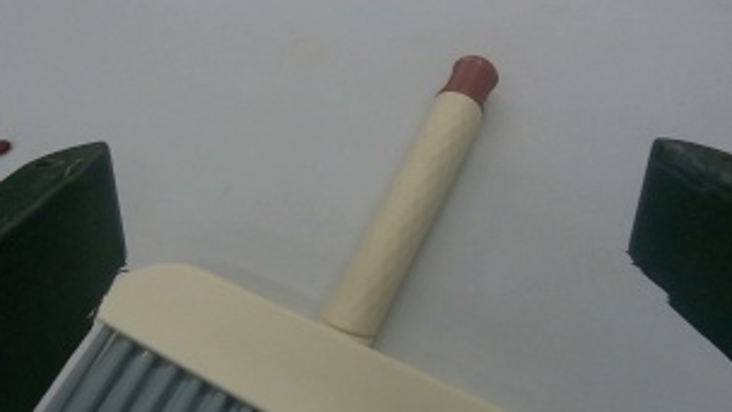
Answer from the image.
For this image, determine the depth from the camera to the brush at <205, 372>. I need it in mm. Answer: 178 millimetres
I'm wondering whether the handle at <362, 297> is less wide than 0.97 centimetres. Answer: No
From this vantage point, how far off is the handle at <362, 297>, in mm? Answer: 192 millimetres
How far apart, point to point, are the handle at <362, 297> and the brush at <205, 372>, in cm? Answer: 6.0 centimetres
